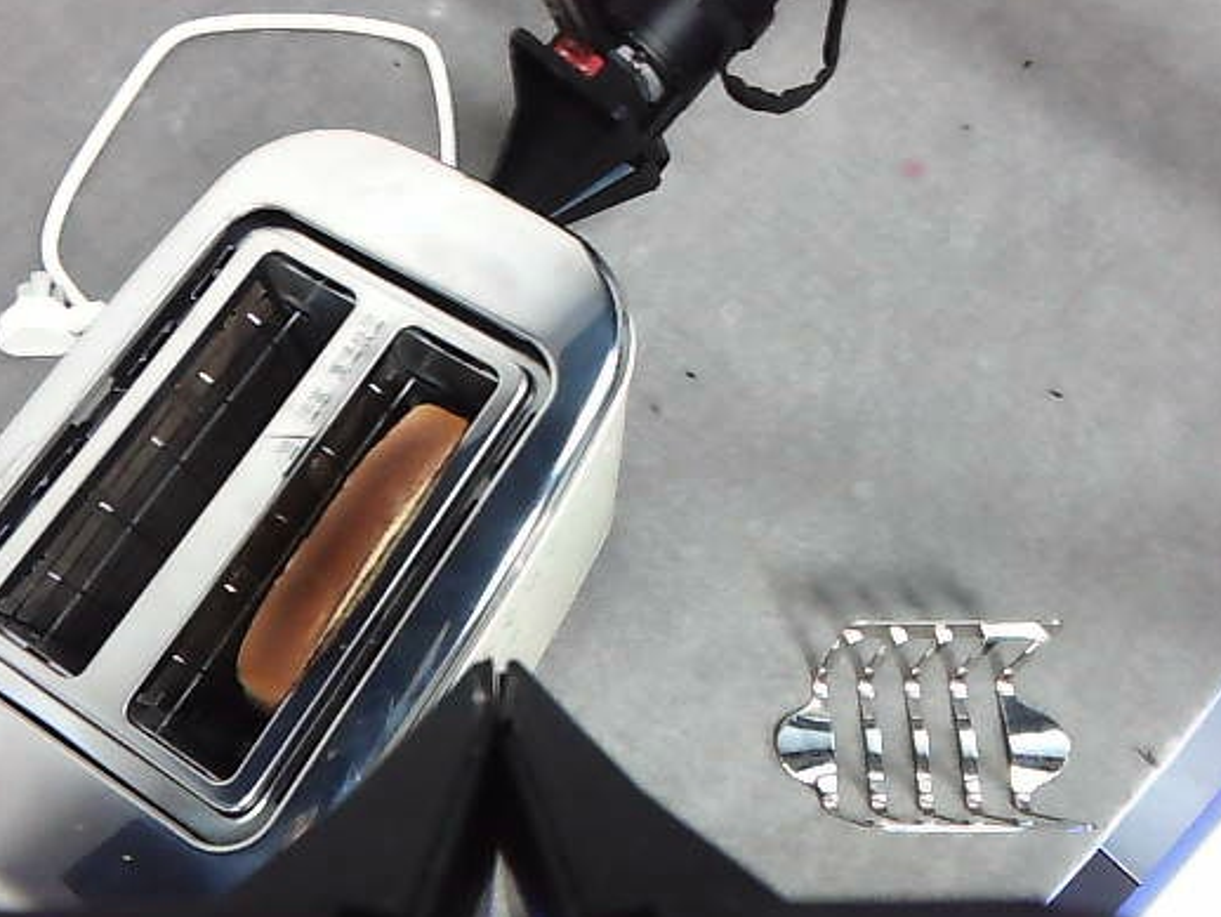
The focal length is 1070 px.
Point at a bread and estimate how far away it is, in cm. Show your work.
Location: (314, 595)
Edge pixels: (245, 692), (443, 407)
Size in the image = √((443 − 245)² + (692 − 407)²) = 347 px
Physical size ≈ 10.0 cm
Depth = focal length × physical size / size in the image = 1070 × 10.0 / 347 = 30.8 cm
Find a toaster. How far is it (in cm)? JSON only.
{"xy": [57, 727], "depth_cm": 29.7}
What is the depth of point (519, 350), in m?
0.326
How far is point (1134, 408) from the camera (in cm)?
49.5
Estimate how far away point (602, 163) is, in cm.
45.3
